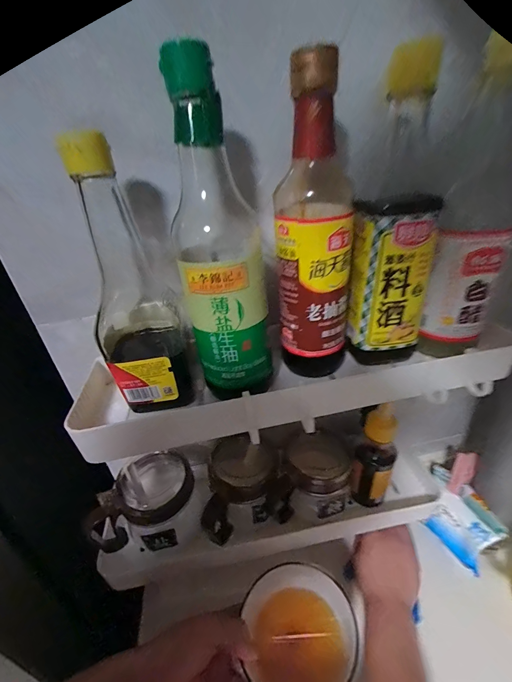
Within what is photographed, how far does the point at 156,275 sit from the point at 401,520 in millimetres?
383

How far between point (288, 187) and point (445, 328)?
7.51 inches

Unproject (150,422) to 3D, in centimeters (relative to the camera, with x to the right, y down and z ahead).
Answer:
(-8.1, 6.3, 23.8)

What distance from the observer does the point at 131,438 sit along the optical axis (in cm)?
24.1

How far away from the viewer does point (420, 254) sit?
247 millimetres

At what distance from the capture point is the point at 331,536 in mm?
347

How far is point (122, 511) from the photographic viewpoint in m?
0.31

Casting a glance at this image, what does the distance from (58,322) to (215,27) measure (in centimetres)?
27.8

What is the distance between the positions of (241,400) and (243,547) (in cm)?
19.4

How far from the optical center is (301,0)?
0.28 m

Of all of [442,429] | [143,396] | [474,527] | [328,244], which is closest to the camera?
[328,244]

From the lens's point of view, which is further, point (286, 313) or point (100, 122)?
point (286, 313)

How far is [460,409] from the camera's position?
45.6cm

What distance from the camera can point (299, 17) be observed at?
0.919 ft

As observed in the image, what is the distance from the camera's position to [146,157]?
26.7 centimetres

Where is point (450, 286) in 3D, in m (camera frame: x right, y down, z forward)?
(0.168, -0.047, 0.266)

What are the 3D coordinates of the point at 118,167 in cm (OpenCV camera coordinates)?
(-10.5, -13.2, 23.4)

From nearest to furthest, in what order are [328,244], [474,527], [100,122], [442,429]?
[100,122] → [328,244] → [474,527] → [442,429]

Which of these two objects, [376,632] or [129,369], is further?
[376,632]

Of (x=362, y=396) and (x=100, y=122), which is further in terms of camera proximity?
(x=362, y=396)

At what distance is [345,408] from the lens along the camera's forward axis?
0.883 ft

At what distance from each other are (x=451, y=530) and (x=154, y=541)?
37.6 cm

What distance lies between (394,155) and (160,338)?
276 millimetres
